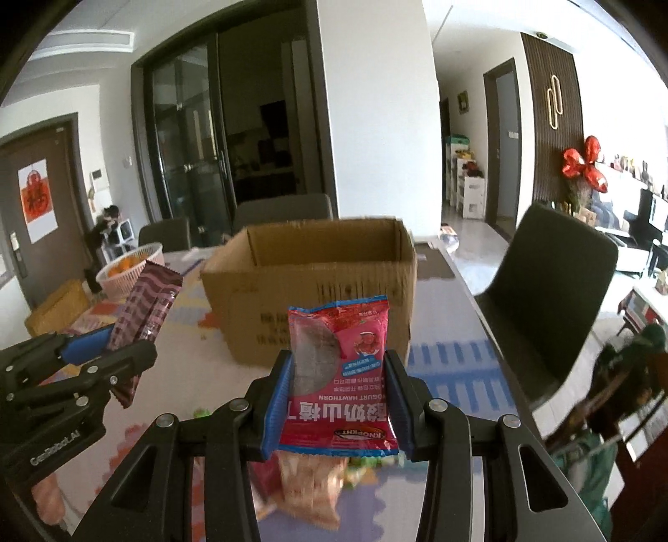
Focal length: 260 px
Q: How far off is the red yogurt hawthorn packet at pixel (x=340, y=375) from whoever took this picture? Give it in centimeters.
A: roughly 10.4 cm
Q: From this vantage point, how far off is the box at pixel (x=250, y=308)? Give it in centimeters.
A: roughly 26.8 cm
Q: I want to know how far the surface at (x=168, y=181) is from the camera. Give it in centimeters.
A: roughly 158.2 cm
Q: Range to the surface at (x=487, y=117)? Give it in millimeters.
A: roughly 2357 mm
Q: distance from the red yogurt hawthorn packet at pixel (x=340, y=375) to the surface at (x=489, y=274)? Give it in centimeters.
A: roughly 218.6 cm
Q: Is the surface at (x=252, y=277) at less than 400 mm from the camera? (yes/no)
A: yes
